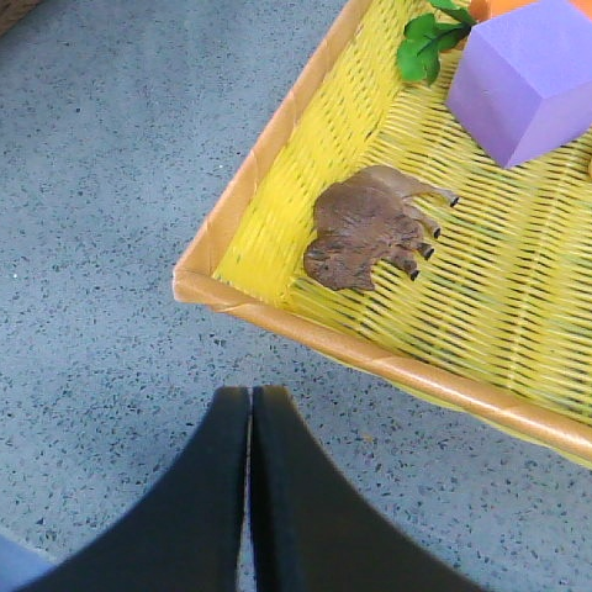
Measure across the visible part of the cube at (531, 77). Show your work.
Real size ≈ 8.8 cm
Edge pixels: (479, 24), (585, 131)
Apparent size = √((585 − 479)² + (131 − 24)²) = 151 px
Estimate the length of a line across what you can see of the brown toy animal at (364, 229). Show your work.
Real size ≈ 5.9 cm
Edge pixels: (314, 209), (429, 255)
Apparent size = √((429 − 314)² + (255 − 209)²) = 124 px
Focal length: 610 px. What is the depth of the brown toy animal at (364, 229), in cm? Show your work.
Depth = focal length × real size / apparent size = 610 × 5.9 / 124 = 29.0 cm
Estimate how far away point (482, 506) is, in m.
0.26
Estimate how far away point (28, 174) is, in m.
0.36
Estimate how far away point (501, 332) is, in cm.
28.7
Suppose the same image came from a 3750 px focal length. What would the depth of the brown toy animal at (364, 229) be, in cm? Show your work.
Depth = focal length × real size / apparent size = 3750 × 5.9 / 124 = 178.4 cm
